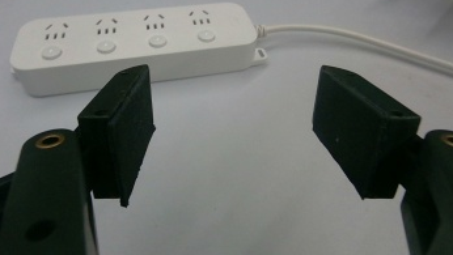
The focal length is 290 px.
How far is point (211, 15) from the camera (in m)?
0.270
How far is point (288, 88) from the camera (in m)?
0.255
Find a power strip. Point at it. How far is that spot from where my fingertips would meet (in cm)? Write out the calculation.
Where the fingertips would meet: at (238, 103), depth ~ 11.2 cm
Power strip: at (193, 41), depth ~ 24.5 cm
Ahead = object depth - fingertip depth = 24.5 - 11.2 = 13.3 cm
Right of the fingertips ~ -2.7 cm
Down from the fingertips ~ -5.1 cm
Distance = sqrt(ahead**2 + right**2 + down**2) = sqrt(13.3**2 + (-2.7)**2 + (-5.1)**2) = 14.5 cm
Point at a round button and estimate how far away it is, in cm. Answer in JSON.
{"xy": [53, 51], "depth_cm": 22.4}
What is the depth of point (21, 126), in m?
0.219
